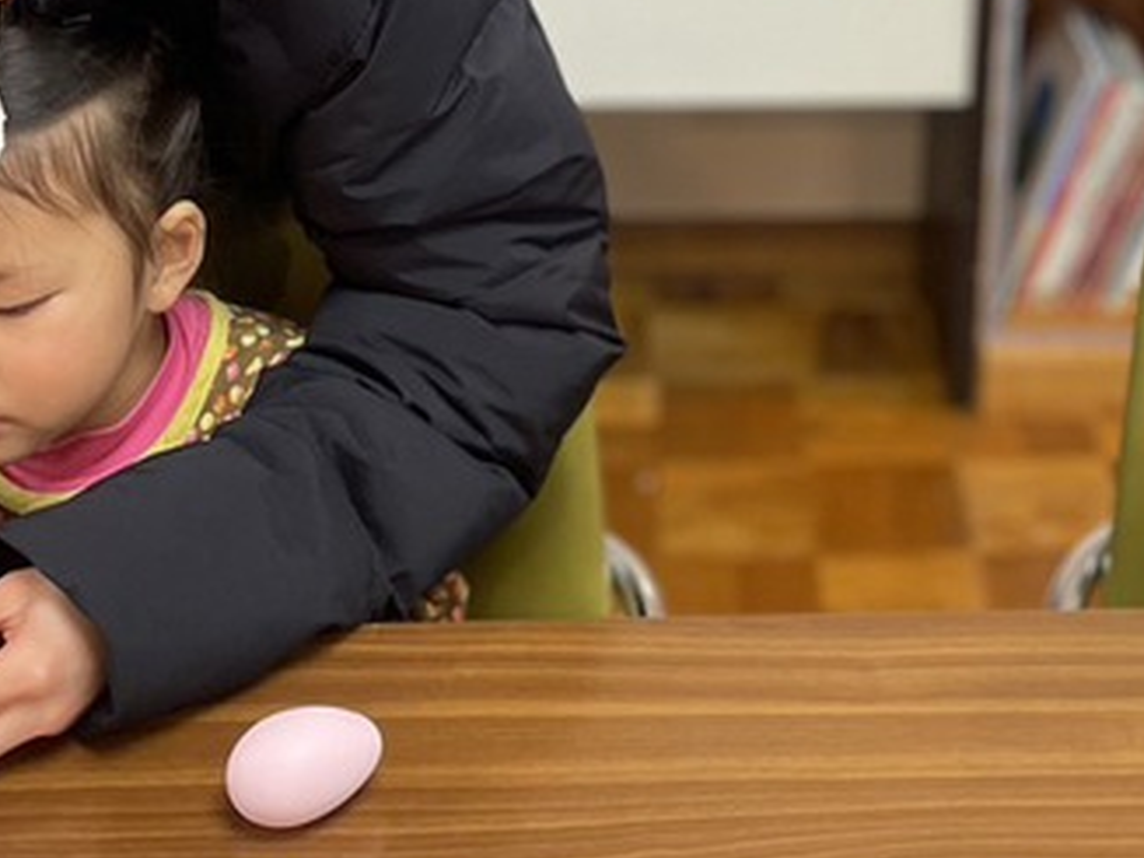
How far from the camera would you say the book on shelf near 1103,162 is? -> The depth is 2631 mm.
